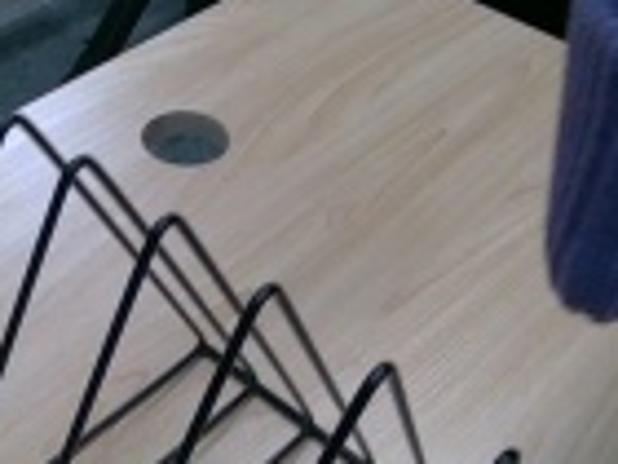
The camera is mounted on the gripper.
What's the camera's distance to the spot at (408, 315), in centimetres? Roughly 46.5 cm
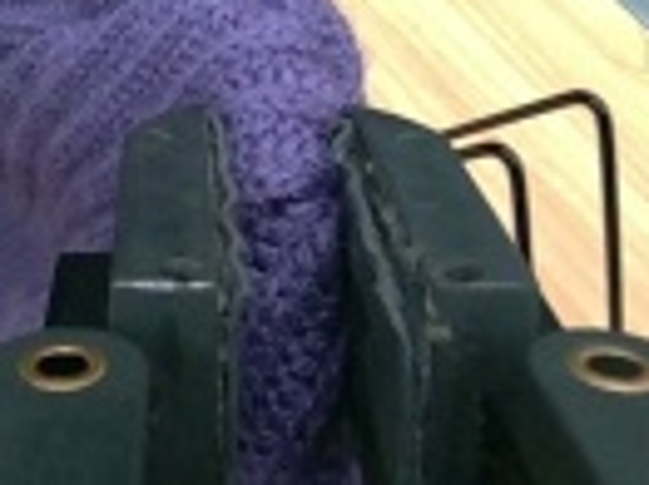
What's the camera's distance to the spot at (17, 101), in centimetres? Roughly 14.5 cm
